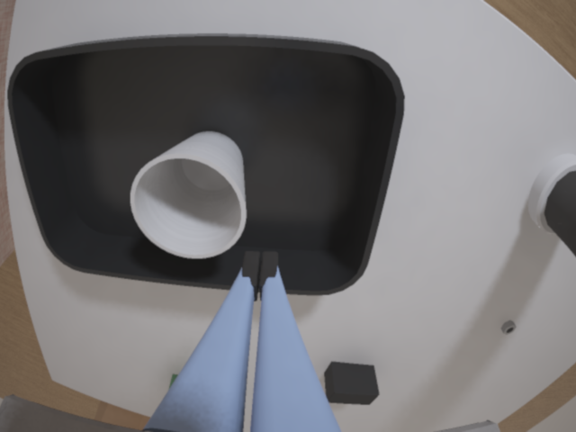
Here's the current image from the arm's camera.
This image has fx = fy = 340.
[INFO] the box located at <350, 383> camera range: 0.399 metres.
[INFO] depth separation the bin located at <250, 96> to the nut located at <508, 327>: 0.142 metres.
[INFO] lens-to-cup located at <193, 197> distance: 0.270 metres.
[INFO] the spot at <566, 67> depth (from camera): 0.934 metres.
[INFO] the spot at <462, 201> distance from viewpoint: 0.294 metres.
[INFO] the spot at <469, 239> distance to camera: 0.319 metres.
[INFO] the spot at <32, 144> depth estimate: 0.221 metres.
[INFO] dist the spot at <90, 230> to the bin located at <250, 96>: 0.215 metres.
